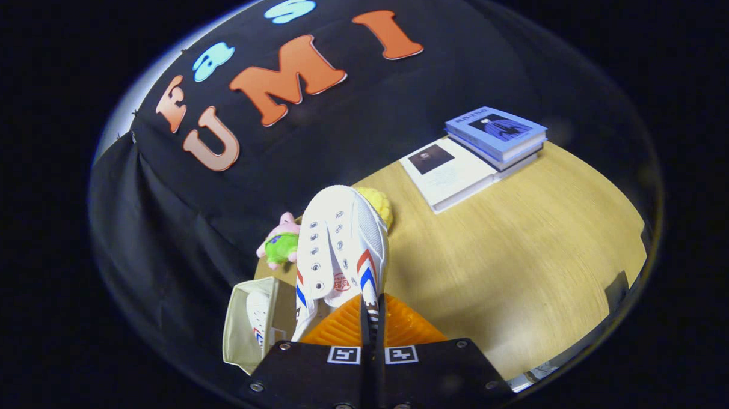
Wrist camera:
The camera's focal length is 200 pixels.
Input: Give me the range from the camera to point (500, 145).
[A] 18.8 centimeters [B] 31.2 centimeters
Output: B
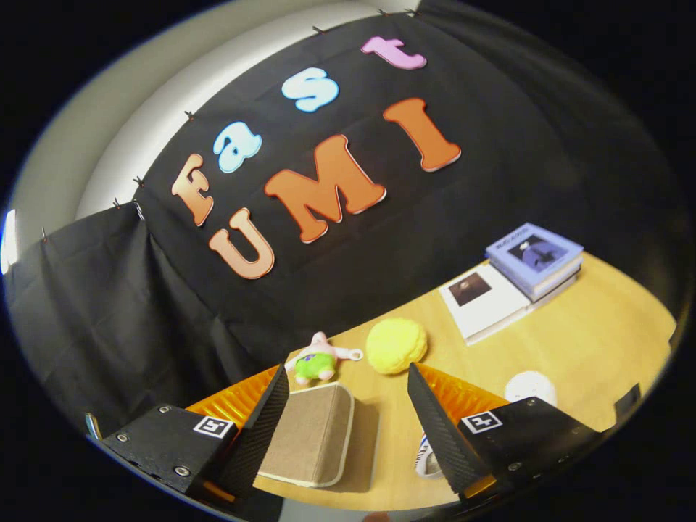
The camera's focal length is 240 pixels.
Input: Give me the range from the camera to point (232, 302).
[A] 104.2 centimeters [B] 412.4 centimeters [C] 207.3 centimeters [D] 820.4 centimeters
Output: A
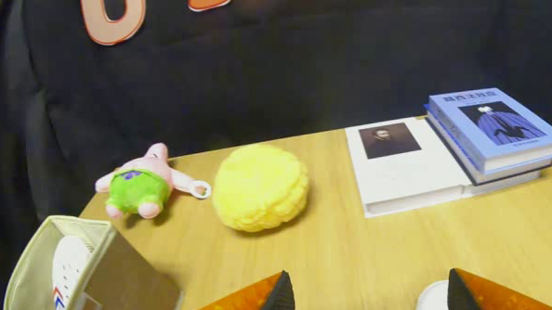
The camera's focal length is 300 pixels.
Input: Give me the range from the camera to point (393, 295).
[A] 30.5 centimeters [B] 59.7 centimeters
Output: A
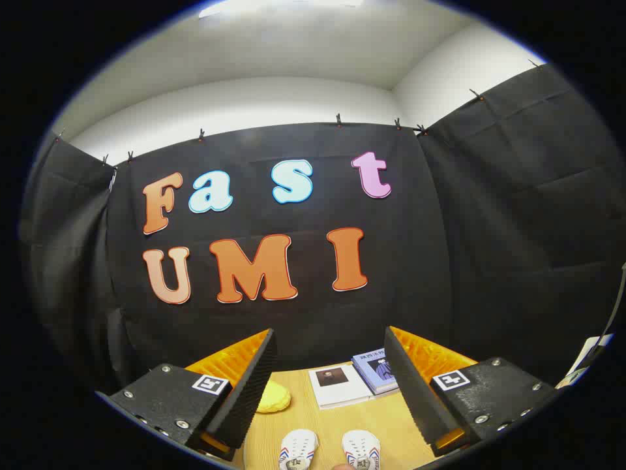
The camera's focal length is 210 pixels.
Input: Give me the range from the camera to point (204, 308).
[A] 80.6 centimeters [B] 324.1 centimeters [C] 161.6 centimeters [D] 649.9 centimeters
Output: A
